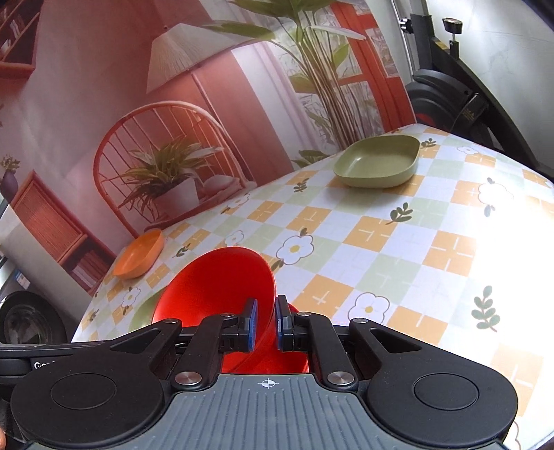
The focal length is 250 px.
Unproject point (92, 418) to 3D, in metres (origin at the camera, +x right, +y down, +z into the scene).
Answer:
(-0.036, 0.037, 0.035)

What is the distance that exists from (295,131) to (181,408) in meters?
0.683

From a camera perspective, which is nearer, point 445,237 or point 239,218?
point 445,237

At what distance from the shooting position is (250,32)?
1.535 feet

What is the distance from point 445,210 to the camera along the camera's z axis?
10.71 inches

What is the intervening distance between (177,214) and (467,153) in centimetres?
74.9

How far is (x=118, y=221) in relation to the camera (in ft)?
2.368

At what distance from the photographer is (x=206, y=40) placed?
18.32 inches

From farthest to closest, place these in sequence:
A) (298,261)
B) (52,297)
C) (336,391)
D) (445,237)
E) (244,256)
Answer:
(52,297) > (298,261) > (445,237) > (244,256) > (336,391)

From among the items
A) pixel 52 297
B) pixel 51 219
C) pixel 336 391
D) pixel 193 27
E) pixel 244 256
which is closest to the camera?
pixel 336 391

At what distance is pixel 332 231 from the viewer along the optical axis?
353 millimetres

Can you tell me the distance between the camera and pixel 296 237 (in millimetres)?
382

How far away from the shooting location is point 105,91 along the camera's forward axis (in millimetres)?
480

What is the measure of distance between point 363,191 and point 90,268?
902mm

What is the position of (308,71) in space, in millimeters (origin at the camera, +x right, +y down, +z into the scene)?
(108, -424, 541)

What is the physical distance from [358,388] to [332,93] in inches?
26.95

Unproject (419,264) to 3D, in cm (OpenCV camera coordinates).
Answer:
(16.7, 2.5, 24.4)

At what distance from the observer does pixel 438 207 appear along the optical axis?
282 mm

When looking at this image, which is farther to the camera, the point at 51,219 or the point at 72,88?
the point at 51,219

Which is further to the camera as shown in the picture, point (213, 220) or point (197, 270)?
point (213, 220)

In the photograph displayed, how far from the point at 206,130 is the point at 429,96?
66.0 centimetres

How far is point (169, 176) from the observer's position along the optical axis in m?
0.673

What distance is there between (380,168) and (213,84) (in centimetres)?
43.6
